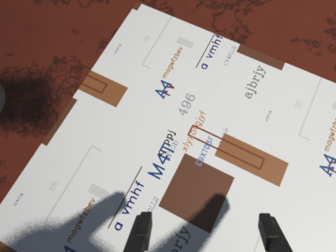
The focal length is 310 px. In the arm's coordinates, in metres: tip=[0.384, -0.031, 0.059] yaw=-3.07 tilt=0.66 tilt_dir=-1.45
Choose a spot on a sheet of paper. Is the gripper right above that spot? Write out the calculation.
Sheet of paper: pixel (202, 171)
Going straight down, the gripper lands at: (204, 219)
Error right in the picture ≈ -0.002 m
Error up in the picture ≈ 0.030 m
Picture right, in the arm's axes = (cos(yaw), sin(yaw)) = (cos(-3.07), sin(-3.07)) = (-0.997, -0.072)
Picture up, in the arm's axes = (-sin(yaw), cos(yaw)) = (0.072, -0.997)
Move = error right × picture right + error up × picture up = -0.002 × (-0.997, -0.072) + 0.030 × (0.072, -0.997) = (0.004, -0.030) m
Target = tip + move = (0.384, -0.031) + (0.004, -0.030) = (0.388, -0.061) m
Length of the move = √(0.004² + (-0.030)²) = 0.030 m
Lined up (within 0.02 m)? 0.030 ≥ 0.02, so no
